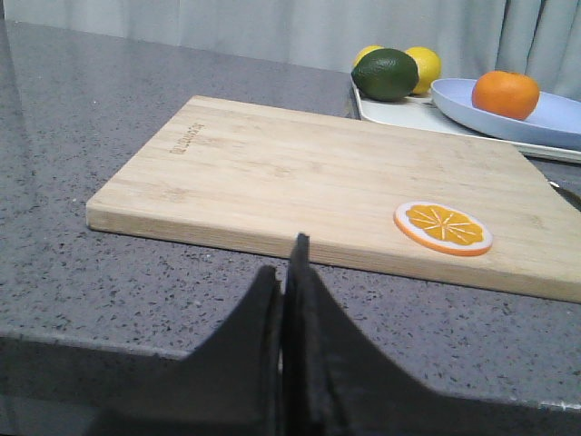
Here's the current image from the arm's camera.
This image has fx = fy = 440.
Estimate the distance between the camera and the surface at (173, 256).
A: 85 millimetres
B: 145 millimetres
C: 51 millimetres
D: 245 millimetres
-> D
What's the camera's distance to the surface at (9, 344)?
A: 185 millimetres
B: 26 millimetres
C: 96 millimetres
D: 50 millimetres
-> A
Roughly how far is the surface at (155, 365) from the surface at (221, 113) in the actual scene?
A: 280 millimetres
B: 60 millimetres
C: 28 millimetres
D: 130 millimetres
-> A
